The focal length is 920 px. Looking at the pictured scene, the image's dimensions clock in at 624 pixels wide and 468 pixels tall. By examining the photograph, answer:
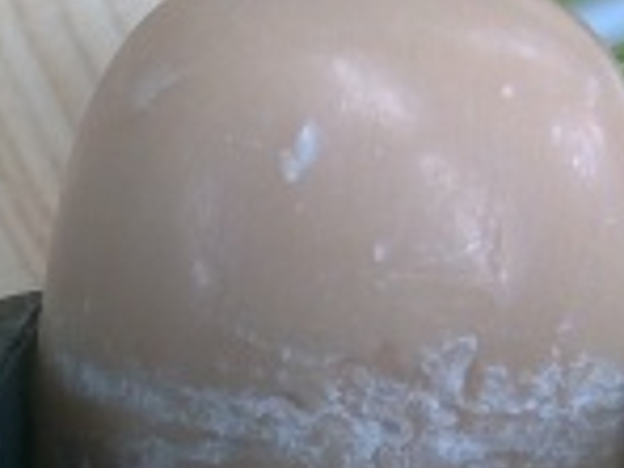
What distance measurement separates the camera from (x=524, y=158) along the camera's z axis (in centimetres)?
7.4

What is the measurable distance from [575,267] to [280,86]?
0.028 metres

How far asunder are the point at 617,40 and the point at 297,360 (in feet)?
0.407

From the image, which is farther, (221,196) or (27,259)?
(27,259)

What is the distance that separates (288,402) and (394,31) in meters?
0.030

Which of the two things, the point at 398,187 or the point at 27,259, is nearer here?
the point at 398,187

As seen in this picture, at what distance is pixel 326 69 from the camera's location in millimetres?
73

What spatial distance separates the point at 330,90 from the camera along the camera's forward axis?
7.2 centimetres

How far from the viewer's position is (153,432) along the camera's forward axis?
0.246 feet

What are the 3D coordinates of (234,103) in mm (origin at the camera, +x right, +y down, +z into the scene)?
(-6, -10, 73)

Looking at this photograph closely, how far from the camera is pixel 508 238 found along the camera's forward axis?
73 millimetres

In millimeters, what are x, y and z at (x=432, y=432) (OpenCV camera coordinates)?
(10, 16, 73)

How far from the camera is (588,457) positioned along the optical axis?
79 mm

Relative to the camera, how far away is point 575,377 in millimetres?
77

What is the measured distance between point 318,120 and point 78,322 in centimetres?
2.7

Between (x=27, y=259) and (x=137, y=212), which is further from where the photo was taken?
(x=27, y=259)

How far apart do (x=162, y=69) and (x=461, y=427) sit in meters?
0.038

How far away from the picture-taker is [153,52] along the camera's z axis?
0.078m

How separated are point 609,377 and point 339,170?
3.0cm

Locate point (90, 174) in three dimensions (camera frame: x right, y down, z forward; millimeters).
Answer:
(-19, -5, 78)

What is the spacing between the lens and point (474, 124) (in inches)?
2.87
